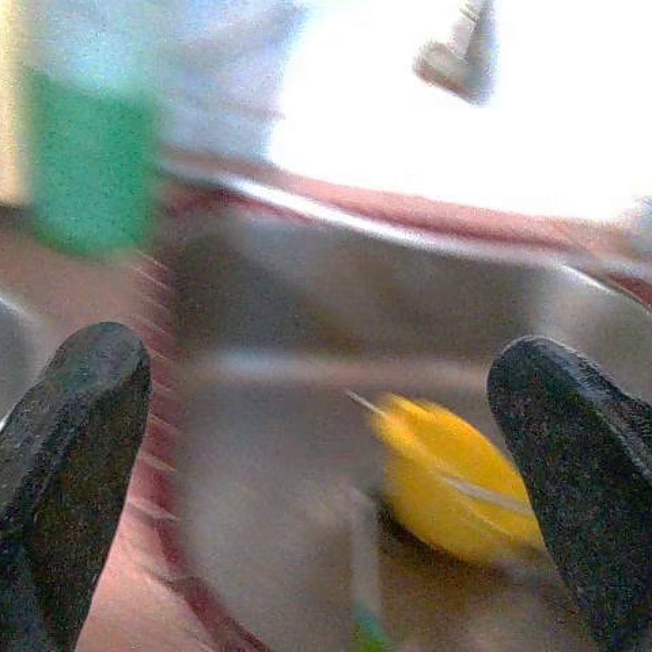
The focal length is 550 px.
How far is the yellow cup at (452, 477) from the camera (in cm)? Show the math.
Real size ≈ 10.6 cm
Edges: (431, 404), (477, 565)
Size in pixels = √((477 − 431)² + (565 − 404)²) = 167 px
Distance from the camera = focal length × real size ÷ size in pixels = 550 × 10.6 ÷ 167 = 34.9 cm
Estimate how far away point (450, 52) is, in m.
0.43
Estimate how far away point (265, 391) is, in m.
0.44
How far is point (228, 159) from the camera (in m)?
0.43
